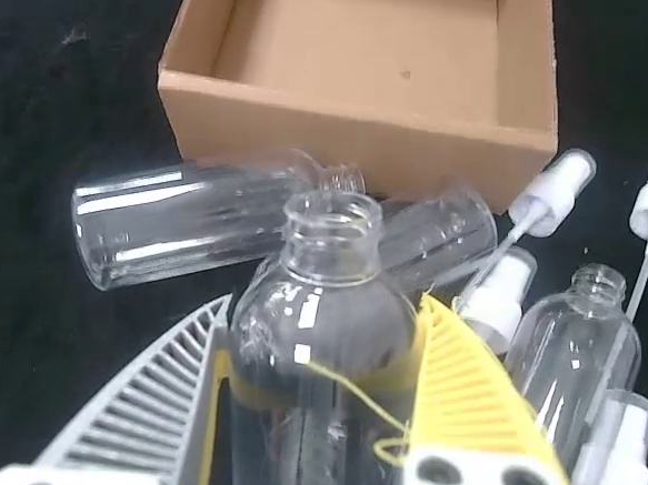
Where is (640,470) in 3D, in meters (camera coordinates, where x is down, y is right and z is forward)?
(0.078, 0.108, 0.176)

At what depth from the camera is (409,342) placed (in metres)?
0.114

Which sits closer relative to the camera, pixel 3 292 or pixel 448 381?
pixel 448 381

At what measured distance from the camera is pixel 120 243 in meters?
0.185

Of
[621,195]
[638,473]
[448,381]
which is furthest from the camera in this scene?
[621,195]

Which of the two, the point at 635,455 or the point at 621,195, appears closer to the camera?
the point at 635,455

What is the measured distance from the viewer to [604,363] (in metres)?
0.189

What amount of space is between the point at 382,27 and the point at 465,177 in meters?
0.131

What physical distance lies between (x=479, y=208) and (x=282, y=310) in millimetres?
121

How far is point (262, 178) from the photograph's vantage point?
0.199 metres

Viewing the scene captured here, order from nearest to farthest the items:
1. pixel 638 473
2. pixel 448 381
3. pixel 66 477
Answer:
pixel 66 477, pixel 448 381, pixel 638 473

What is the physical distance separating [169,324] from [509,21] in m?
0.240

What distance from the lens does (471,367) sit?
104 millimetres

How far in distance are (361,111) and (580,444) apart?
0.469 ft

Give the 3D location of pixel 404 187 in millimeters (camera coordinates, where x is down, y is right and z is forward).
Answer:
(-25, 36, 227)

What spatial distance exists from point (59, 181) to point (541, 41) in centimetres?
23.8

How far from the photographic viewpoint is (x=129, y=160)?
0.255 metres

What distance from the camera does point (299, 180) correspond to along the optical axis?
201mm

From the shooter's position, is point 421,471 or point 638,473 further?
point 638,473

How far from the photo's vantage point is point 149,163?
0.254 meters

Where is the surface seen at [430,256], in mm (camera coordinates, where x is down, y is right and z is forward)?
(6, 43, 204)

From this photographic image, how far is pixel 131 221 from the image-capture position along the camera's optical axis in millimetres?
186

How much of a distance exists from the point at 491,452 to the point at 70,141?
253mm
